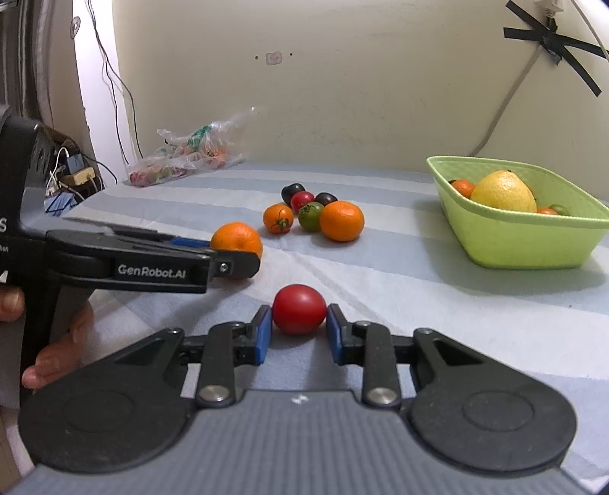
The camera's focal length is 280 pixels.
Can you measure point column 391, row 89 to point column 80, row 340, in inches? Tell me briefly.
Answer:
About 19.6in.
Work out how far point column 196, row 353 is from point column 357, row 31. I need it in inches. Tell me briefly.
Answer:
Estimated: 19.6in.
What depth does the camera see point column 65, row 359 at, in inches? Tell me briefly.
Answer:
Estimated at 4.3in.
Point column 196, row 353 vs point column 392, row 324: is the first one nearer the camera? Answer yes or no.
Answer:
Yes
